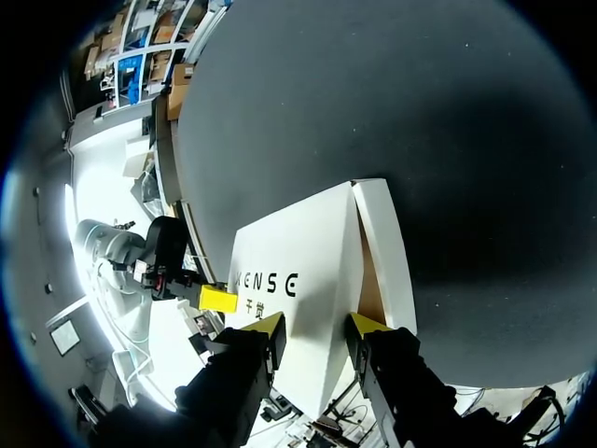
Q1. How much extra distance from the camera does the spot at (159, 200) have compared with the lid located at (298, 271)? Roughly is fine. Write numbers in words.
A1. Seventy-nine inches.

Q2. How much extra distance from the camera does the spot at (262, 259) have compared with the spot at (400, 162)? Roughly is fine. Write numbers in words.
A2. Two inches.

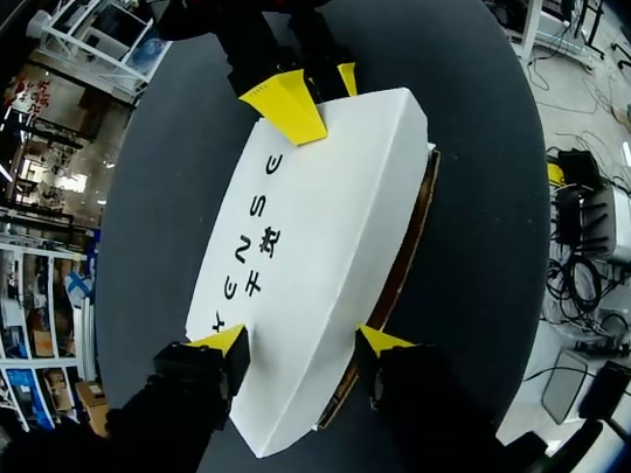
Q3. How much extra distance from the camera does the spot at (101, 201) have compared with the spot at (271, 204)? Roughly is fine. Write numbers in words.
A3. Eighty-two inches.

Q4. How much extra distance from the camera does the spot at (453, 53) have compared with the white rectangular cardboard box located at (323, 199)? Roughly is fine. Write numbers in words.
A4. Two inches.

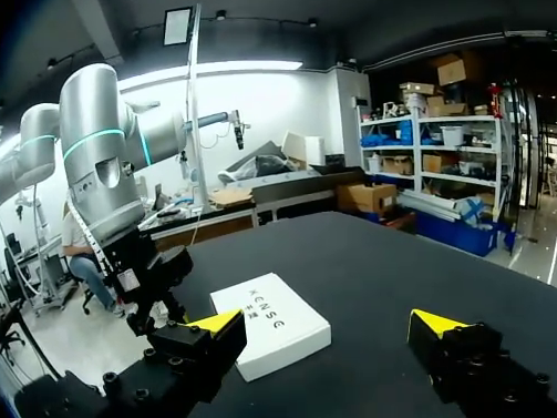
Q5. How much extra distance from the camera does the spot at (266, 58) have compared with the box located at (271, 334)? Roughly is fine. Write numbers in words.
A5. One hundred seven inches.

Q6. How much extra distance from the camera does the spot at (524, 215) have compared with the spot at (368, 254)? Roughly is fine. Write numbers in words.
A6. Fifty-two inches.

